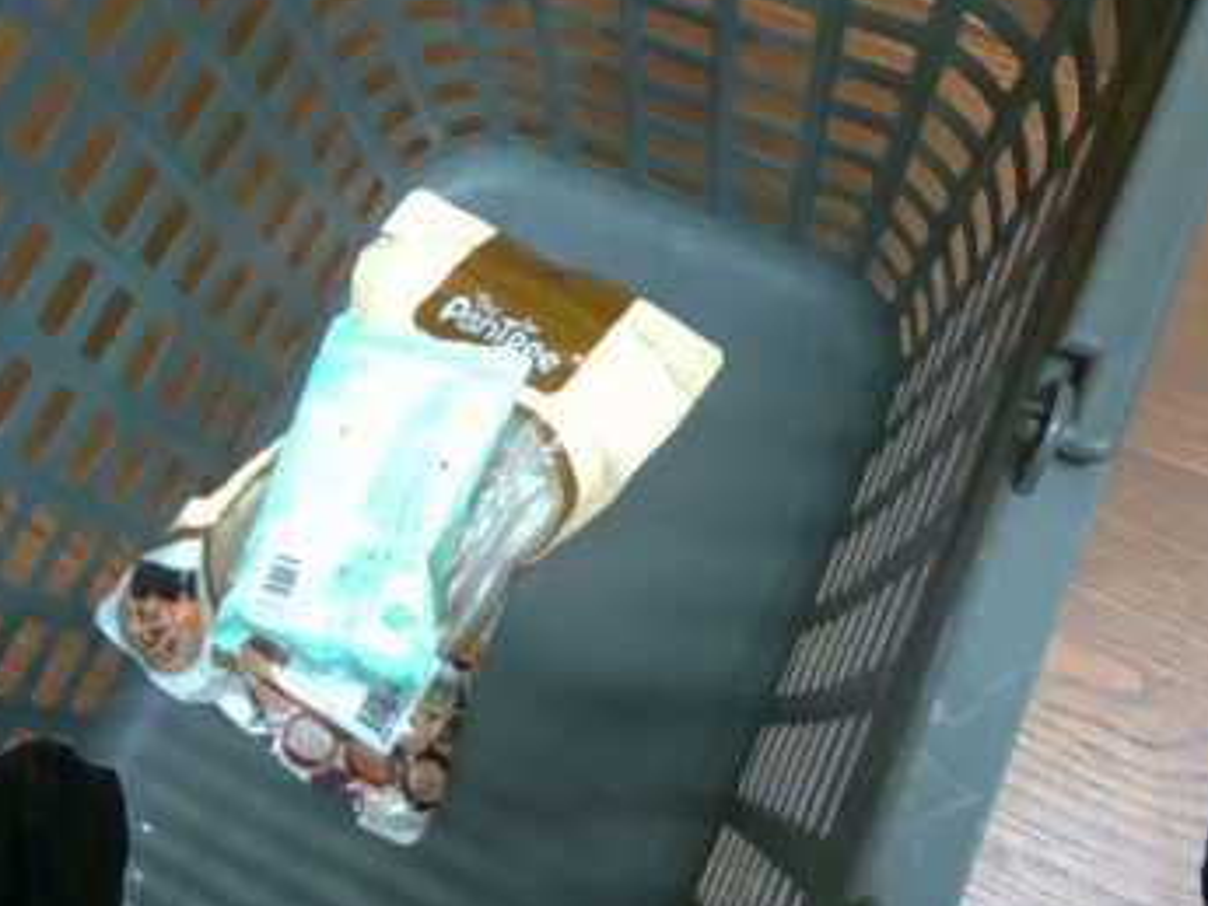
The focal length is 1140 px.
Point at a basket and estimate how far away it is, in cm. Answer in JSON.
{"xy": [807, 36], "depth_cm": 36.0}
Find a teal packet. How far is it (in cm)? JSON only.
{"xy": [411, 393], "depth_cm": 41.6}
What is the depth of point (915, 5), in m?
0.325
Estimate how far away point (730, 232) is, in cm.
48.1
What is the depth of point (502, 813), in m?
0.423
